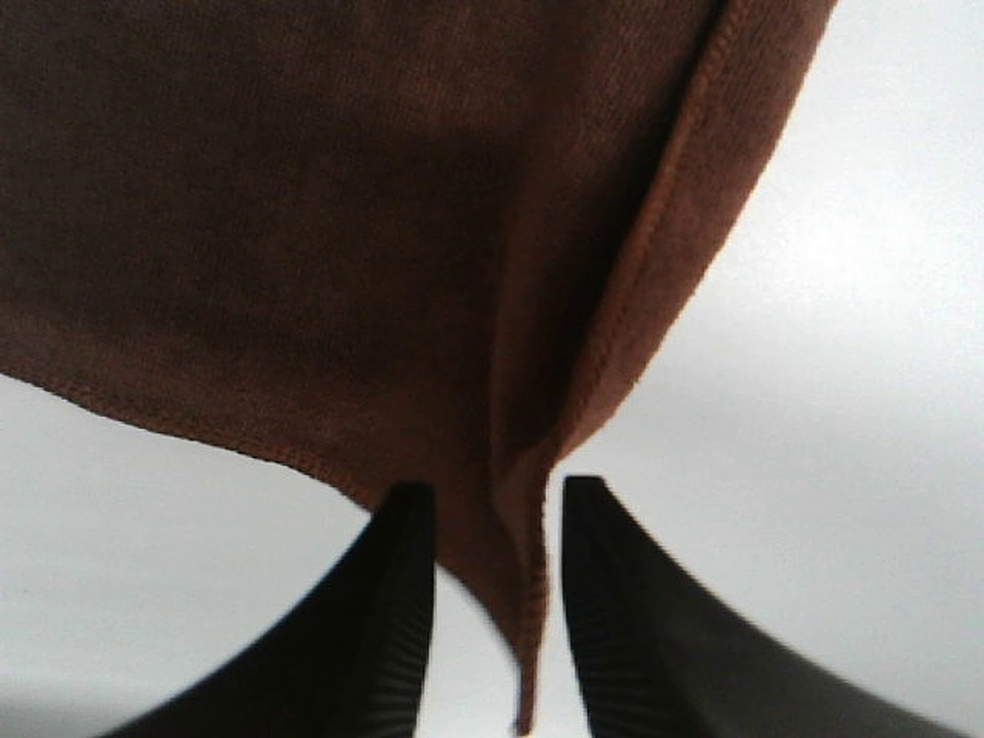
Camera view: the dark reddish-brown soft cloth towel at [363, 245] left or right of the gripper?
Left for the dark reddish-brown soft cloth towel at [363, 245].
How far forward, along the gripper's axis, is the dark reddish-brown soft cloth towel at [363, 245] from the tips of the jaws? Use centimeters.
6.4 centimeters more.
